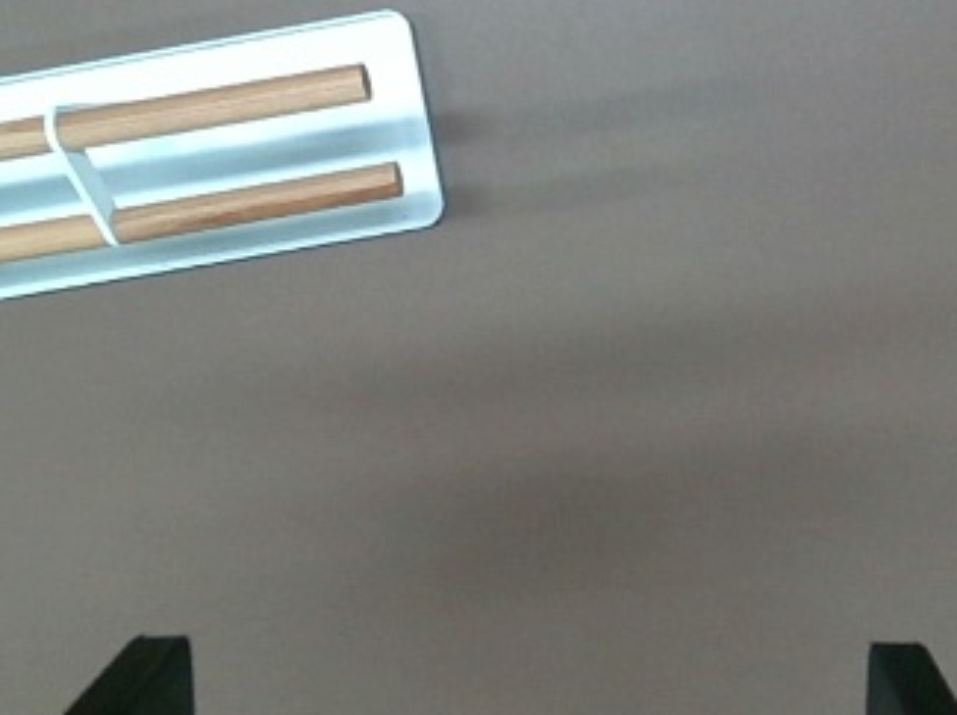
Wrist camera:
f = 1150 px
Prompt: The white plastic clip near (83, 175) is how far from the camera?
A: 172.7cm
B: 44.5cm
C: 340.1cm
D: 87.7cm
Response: B

